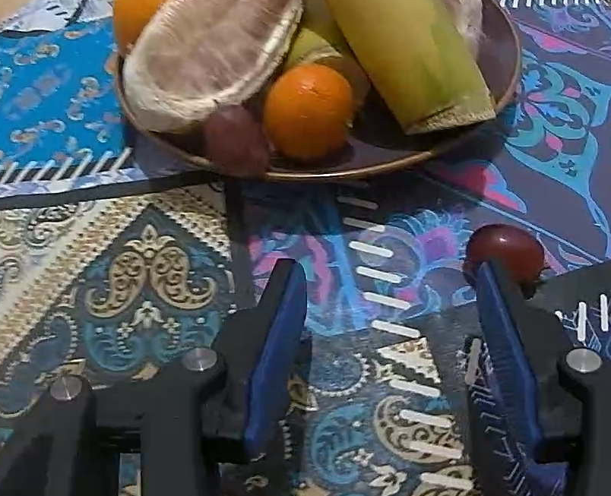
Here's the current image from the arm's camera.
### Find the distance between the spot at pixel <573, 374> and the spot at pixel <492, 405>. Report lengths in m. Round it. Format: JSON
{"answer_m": 0.06}

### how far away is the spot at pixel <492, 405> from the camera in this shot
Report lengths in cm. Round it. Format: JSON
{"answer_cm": 13}

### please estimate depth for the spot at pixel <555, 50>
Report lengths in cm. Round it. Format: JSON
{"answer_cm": 22}

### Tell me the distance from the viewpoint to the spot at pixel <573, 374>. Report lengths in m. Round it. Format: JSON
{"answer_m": 0.07}

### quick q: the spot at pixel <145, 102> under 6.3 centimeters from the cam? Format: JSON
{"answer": false}

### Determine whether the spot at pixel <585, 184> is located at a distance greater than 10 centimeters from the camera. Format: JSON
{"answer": true}

